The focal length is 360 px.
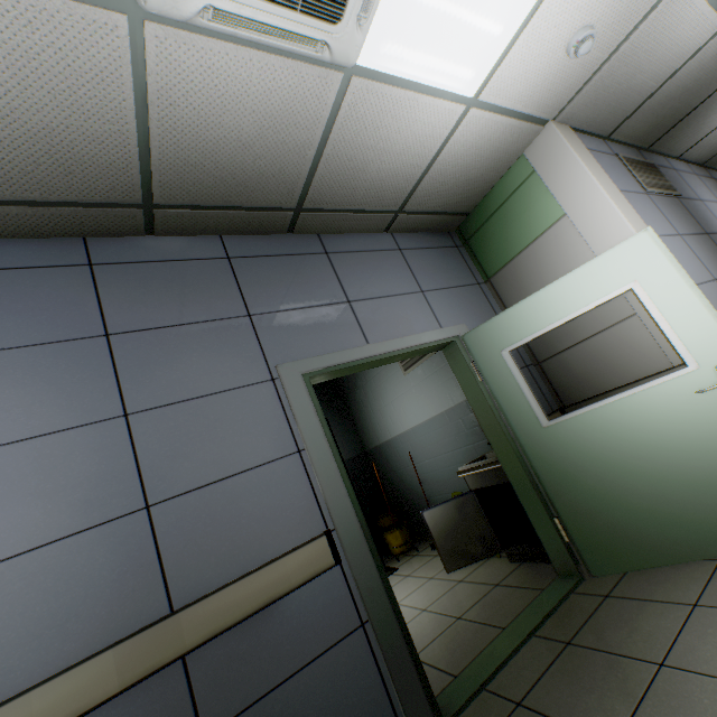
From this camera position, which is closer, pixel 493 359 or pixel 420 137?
pixel 420 137

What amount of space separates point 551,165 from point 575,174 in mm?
226

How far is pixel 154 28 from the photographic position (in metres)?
1.46

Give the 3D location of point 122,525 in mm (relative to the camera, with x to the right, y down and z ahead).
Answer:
(-1107, 787, 1684)

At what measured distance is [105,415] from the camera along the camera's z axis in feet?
6.06

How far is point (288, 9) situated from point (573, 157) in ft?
7.97

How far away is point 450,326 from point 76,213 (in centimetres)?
277

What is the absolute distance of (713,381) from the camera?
2.24 metres

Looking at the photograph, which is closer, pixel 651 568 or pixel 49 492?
pixel 49 492

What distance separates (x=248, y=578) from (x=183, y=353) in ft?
4.21

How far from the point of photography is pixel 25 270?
1.98m

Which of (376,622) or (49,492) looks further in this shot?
(376,622)

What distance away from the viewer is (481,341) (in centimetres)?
304

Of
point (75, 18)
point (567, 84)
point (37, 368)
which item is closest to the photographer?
point (75, 18)

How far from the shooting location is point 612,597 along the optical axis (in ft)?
7.66

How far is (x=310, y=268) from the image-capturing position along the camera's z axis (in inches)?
113

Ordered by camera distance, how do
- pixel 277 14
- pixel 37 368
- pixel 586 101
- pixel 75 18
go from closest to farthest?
pixel 75 18 < pixel 277 14 < pixel 37 368 < pixel 586 101

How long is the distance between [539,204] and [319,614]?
352 centimetres

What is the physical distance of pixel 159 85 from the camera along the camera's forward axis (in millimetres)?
1649

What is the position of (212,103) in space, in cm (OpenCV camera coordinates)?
(-74, -129, 181)

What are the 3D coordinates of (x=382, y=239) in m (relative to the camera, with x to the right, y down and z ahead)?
(0.23, -1.14, 3.41)

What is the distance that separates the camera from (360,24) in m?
1.70

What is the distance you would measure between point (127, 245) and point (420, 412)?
3898 millimetres
